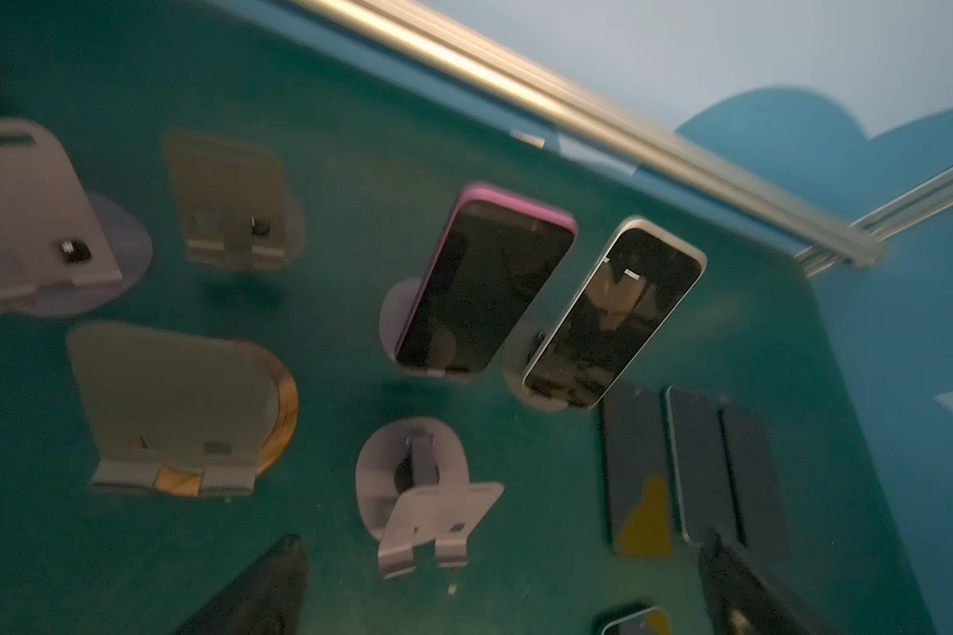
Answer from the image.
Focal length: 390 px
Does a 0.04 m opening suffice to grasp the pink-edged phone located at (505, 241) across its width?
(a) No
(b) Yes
(a)
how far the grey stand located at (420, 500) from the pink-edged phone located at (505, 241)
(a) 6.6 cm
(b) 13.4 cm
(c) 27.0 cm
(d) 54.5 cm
(b)
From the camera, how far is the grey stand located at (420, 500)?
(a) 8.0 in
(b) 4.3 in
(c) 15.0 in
(a)
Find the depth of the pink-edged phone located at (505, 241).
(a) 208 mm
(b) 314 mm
(a)
